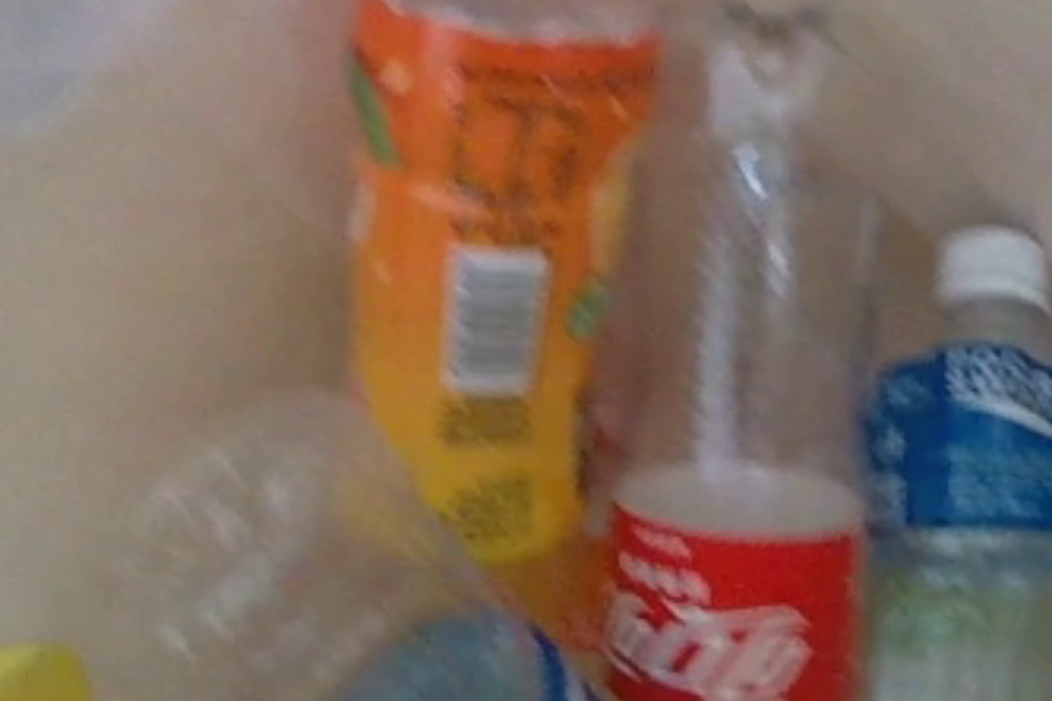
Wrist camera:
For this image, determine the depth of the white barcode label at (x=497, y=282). about 25.5cm
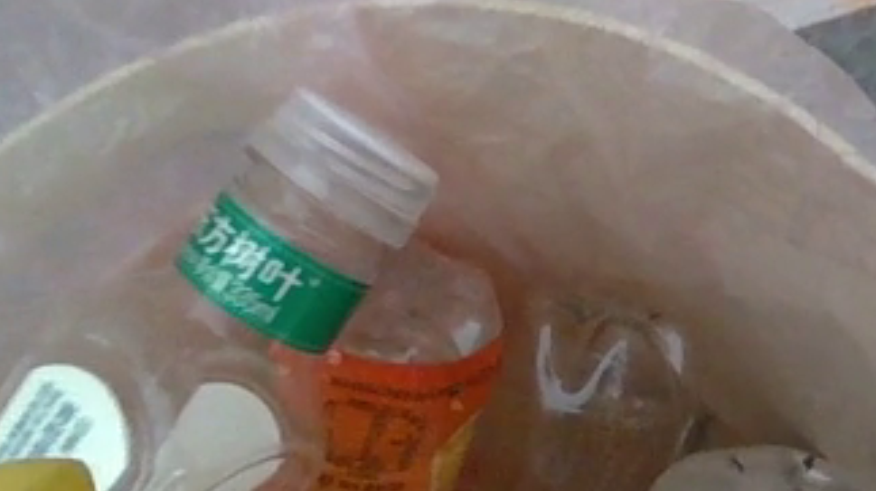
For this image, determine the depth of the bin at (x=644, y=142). about 23.2cm
